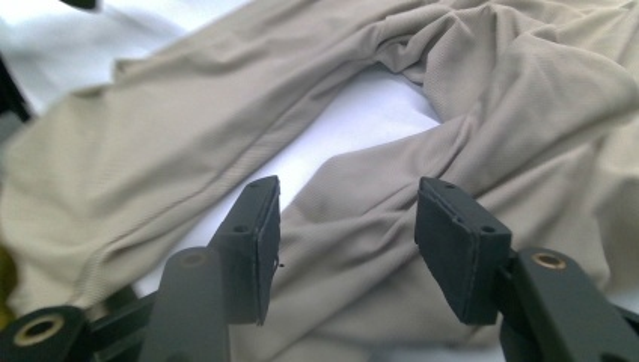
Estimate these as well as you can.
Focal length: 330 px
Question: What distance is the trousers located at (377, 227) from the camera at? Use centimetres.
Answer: 12.6 centimetres

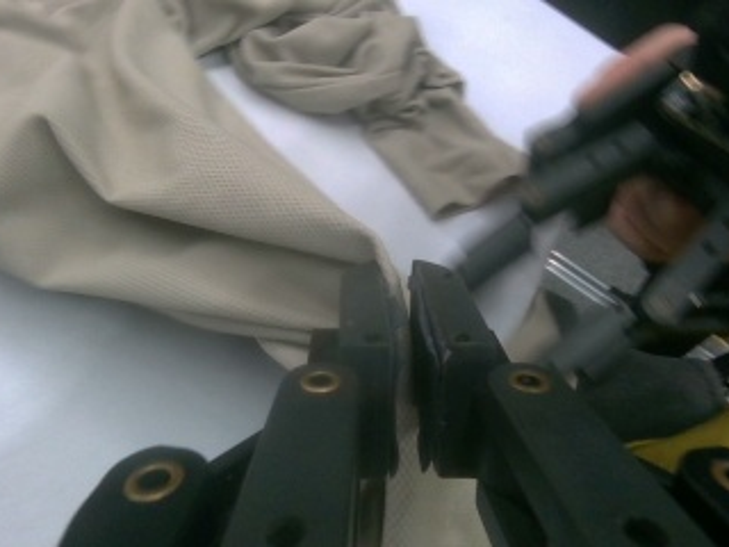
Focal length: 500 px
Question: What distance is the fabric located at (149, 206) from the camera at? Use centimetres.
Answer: 12.6 centimetres

